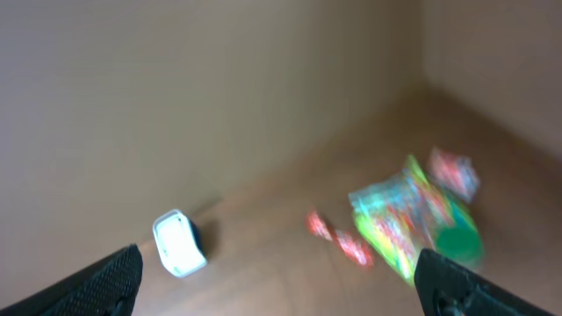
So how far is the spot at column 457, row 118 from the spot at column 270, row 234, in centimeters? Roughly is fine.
55
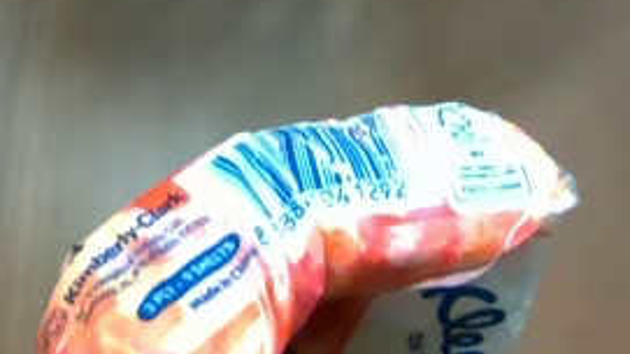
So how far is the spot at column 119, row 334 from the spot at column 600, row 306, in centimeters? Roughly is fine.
31
